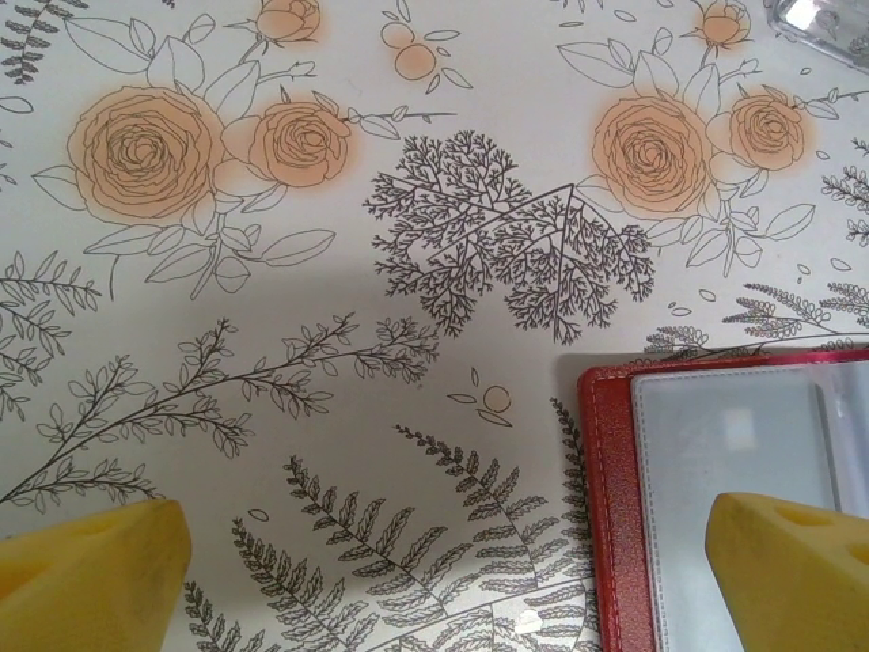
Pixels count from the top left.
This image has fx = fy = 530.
Operator question: is the red card holder seen at [604, 386] to the gripper's left in this view?
no

Given the gripper's current pointing direction, how far ahead of the fingertips is the red card holder seen at [604, 386]?
Roughly 5.1 cm ahead of the tips.

